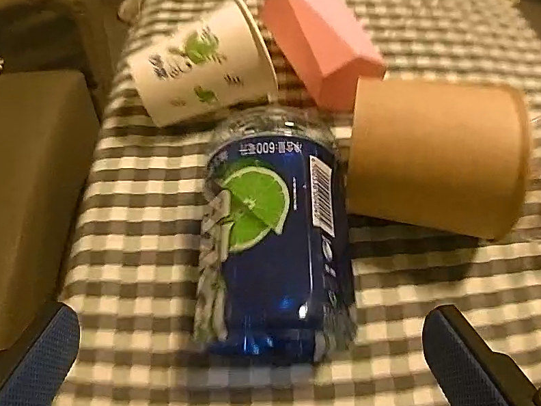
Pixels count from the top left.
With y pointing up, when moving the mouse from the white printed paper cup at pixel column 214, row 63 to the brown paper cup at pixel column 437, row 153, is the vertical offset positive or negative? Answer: Negative
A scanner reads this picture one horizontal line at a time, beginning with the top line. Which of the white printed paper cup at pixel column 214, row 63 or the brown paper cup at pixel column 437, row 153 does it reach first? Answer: The white printed paper cup
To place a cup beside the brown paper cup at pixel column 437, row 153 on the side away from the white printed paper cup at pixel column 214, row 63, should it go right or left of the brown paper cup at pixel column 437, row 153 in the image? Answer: Right
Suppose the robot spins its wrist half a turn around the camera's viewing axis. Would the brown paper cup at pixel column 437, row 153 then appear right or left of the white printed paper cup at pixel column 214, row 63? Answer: Left
